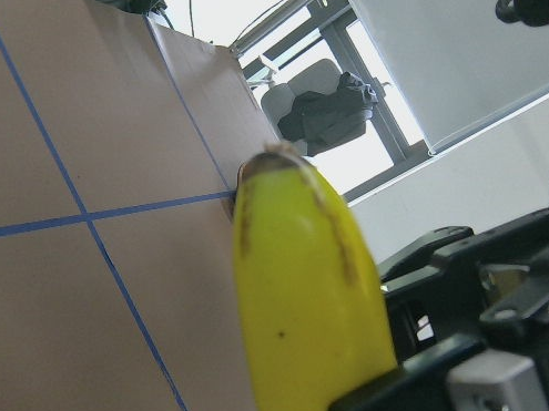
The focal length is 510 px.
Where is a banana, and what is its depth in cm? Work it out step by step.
Pixel: (311, 298)
Edges: (246, 346), (386, 321)
Apparent size = sqrt((386 - 246)^2 + (346 - 321)^2) = 142 px
Actual size ≈ 3.6 cm
Distance = focal length * actual size / apparent size = 510 * 3.6 / 142 = 12.9 cm
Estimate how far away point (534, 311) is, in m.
0.12
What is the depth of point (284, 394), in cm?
12.6
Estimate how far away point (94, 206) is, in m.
0.68
